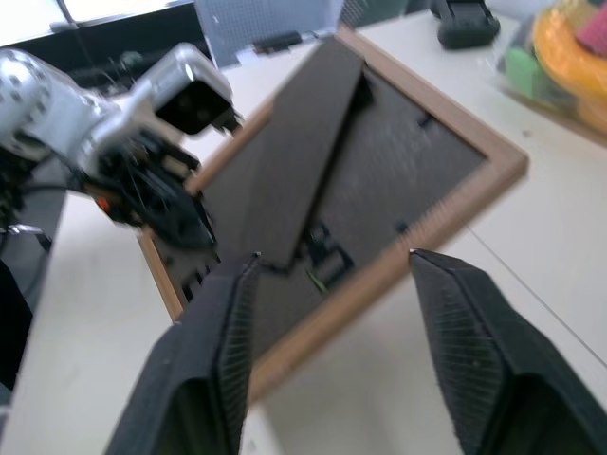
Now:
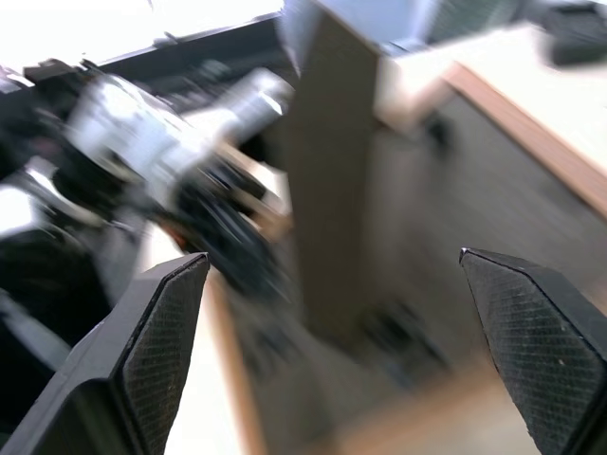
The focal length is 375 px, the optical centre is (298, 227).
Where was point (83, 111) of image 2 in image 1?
out of view
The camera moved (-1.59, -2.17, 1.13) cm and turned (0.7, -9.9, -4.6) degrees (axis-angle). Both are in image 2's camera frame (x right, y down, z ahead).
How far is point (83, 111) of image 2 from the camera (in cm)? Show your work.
In image 1: out of view, so can't triangulate
Depth by eye ≈ 25.2 cm
